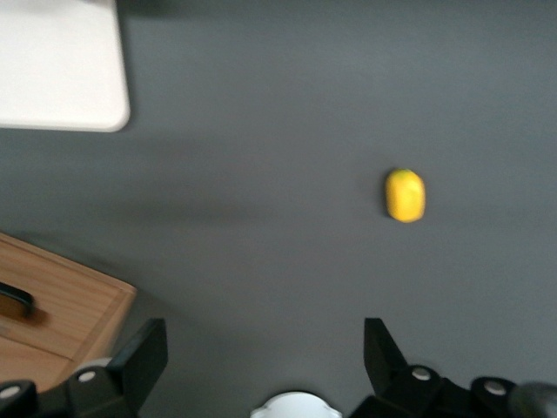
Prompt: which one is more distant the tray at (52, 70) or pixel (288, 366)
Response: Pixel (288, 366) is further away.

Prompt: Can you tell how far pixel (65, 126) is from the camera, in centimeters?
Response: The camera is 46.2 centimeters from pixel (65, 126).

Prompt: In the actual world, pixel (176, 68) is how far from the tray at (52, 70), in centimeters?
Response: Looks like 16.0 centimeters.

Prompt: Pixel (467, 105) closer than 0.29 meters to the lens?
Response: No.

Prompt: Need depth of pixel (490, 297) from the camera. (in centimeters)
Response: It's roughly 61.1 centimeters from the lens.

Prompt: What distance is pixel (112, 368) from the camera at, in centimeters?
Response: It's 10.6 centimeters away.

